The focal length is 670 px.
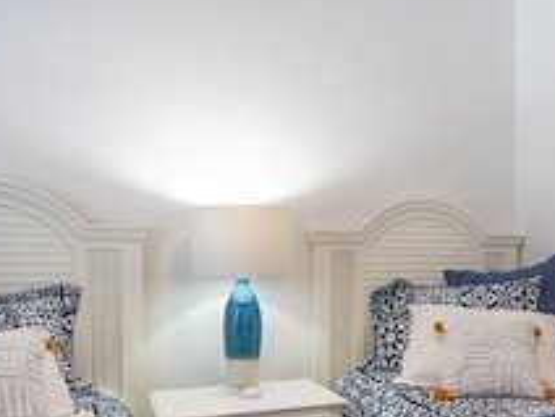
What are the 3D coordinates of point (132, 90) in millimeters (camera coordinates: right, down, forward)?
(-499, -430, 2729)

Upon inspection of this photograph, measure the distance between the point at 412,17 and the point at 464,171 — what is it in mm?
735

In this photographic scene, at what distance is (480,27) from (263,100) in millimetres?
1139

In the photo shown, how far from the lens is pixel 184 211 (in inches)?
108

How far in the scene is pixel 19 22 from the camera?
266 cm

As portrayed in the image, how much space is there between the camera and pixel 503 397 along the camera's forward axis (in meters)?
2.11

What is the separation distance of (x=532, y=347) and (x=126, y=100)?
1.75 meters

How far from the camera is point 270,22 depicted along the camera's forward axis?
2.86 m

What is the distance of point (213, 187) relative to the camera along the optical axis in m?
2.78

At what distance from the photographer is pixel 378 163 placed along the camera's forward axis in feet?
9.64

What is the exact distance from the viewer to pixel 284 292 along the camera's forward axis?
279cm

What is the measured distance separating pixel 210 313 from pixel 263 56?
1.05 meters

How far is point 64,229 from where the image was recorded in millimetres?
2570

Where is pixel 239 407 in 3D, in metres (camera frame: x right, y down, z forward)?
(-0.10, 0.66, 2.24)

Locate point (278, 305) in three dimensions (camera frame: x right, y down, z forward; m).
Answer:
(0.03, 0.40, 2.79)

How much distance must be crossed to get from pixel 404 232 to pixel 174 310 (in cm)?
101

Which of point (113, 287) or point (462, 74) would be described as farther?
point (462, 74)

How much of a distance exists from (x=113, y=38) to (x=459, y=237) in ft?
5.29

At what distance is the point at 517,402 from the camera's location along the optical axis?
205 cm
